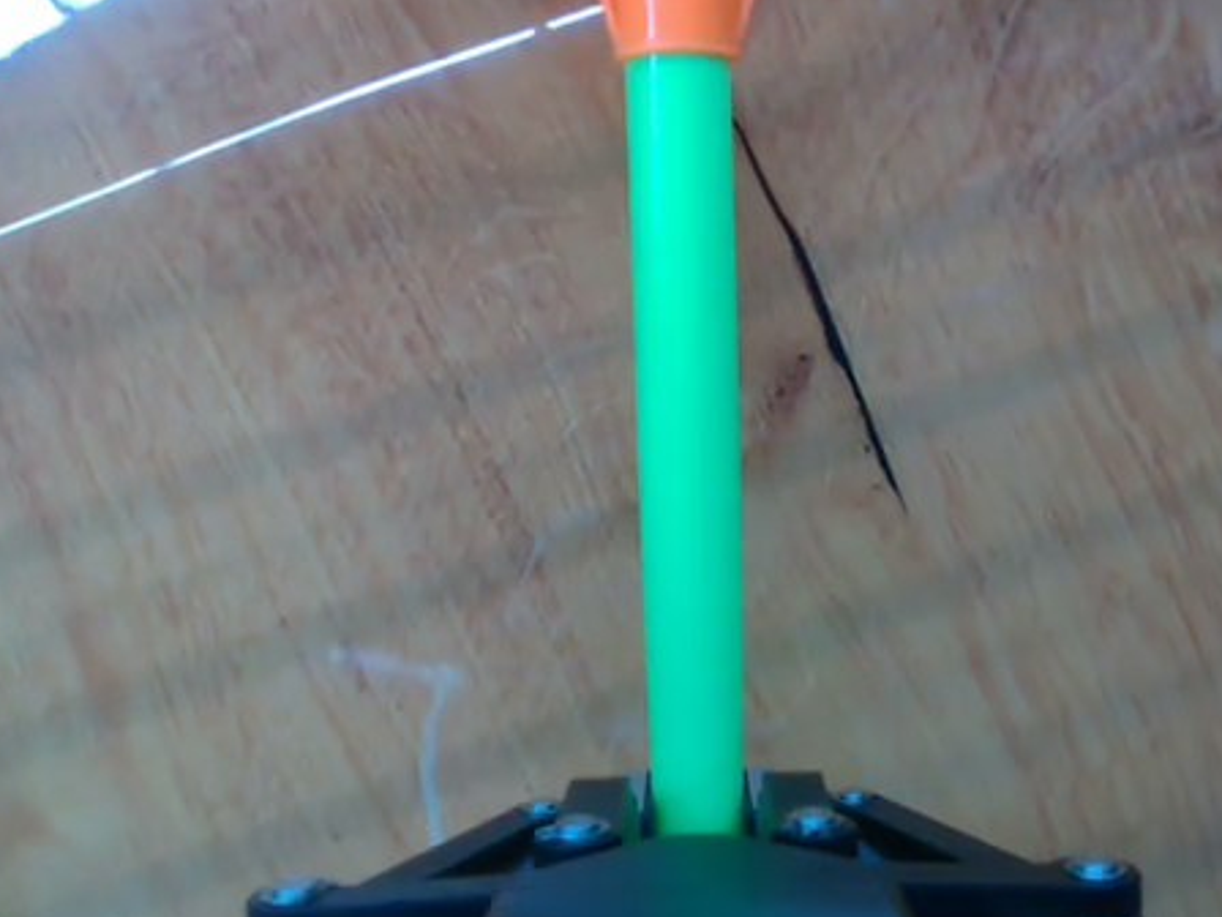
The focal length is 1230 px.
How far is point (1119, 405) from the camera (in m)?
0.286
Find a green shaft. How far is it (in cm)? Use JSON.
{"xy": [675, 83], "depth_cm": 14.0}
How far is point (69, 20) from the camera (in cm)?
26.8
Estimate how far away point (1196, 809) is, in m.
0.287
